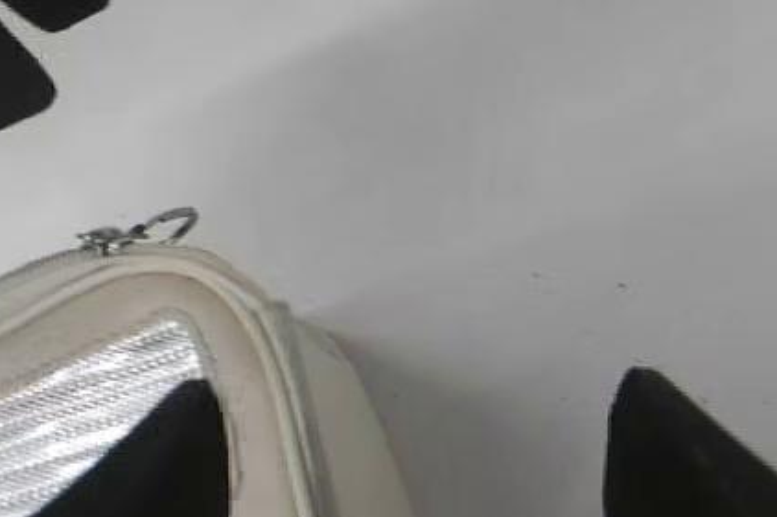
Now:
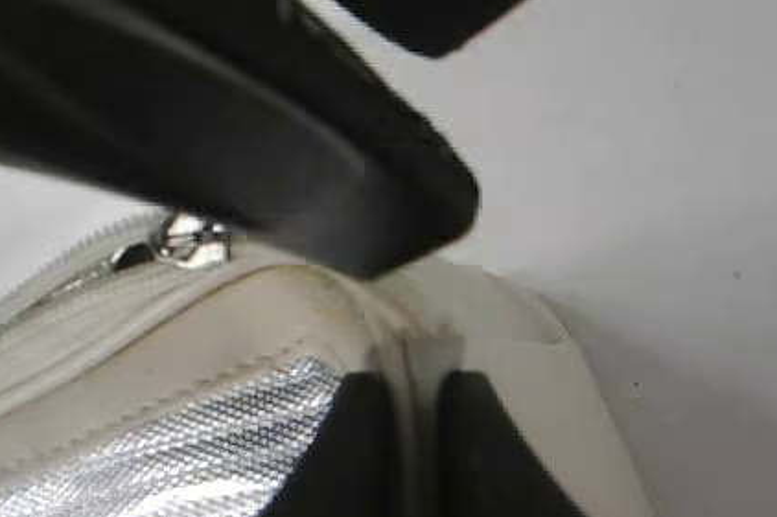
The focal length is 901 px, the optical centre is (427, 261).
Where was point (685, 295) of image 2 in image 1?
[433, 317]
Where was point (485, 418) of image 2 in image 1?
on the gripper
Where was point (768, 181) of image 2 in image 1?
[485, 242]
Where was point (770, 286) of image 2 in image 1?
[486, 310]
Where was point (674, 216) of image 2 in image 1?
[426, 264]
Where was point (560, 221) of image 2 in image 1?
[350, 267]
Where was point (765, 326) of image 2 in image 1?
[482, 337]
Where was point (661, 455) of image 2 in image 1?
[416, 427]
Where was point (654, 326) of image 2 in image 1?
[412, 338]
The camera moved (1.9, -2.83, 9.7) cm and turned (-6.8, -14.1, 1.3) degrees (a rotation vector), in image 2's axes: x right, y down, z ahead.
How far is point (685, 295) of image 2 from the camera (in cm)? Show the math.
In image 1: (433, 317)
Lens distortion: small
Without the rotation = (433, 317) rotated by (6.8, 14.1, -1.3) degrees = (660, 207)
Shift in y = 207 - 295 = -88 px
Pixels from centre = 207 - 261 = -54 px
Depth = (focal length · move down - pixels from centre · move ahead) / shift = (901 · (-2.83) - (-54) · 9.7) / (-88) = (-2549.83 - (-523.8)) / (-88) = -2026.03 / (-88) = 23.0 cm
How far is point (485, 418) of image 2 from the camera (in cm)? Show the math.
In image 1: it moves with the camera, so can't triangulate
Depth by eye ≈ 10.2 cm
